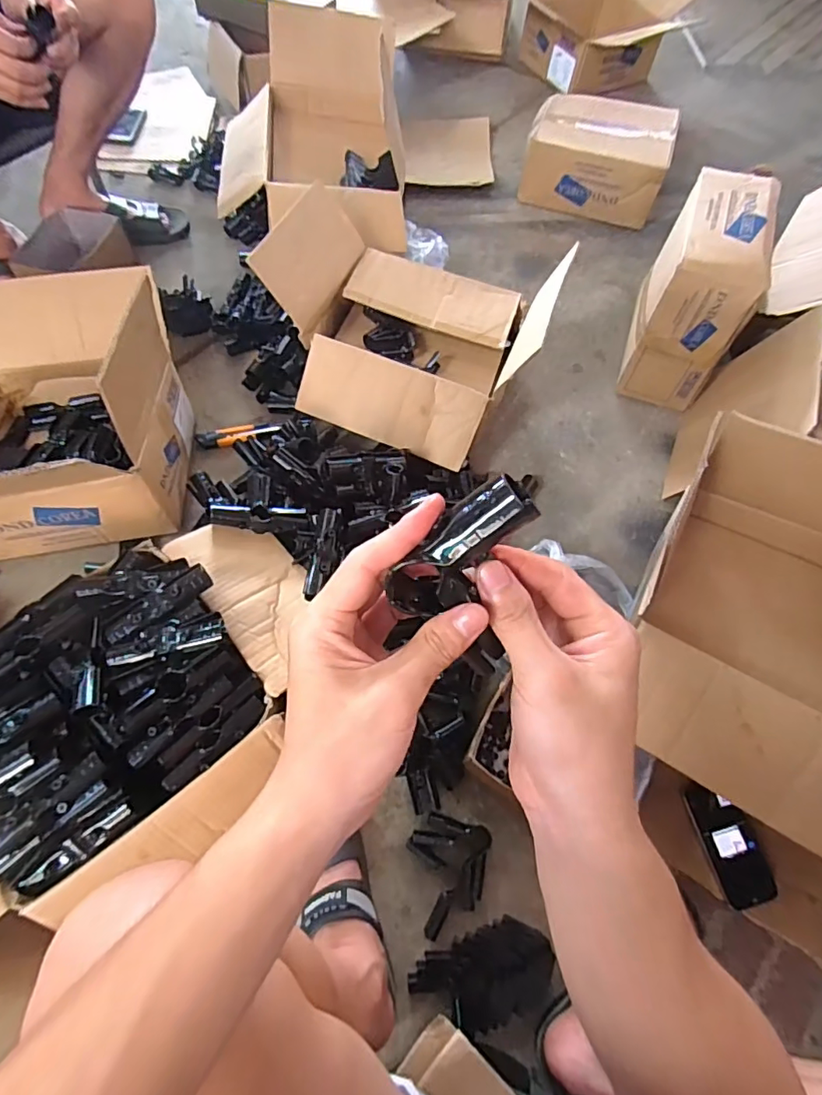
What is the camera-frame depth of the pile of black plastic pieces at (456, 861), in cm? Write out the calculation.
Opposite edges: (454, 818), (431, 942)
Real span across the line of sight ≈ 15.7 cm
Span in the image = √((454 - 431)² + (942 - 818)²) = 126 px
Focal length ≈ 530 px
Distance = focal length × real span / span in the image = 530 × 15.7 / 126 = 66.0 cm
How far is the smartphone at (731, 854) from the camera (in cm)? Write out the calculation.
Opposite edges: (692, 782), (748, 910)
Real span across the line of sight ≈ 18.5 cm
Span in the image = √((748 - 692)² + (910 - 782)²) = 140 px
Distance = focal length × real span / span in the image = 530 × 18.5 / 140 = 70.0 cm
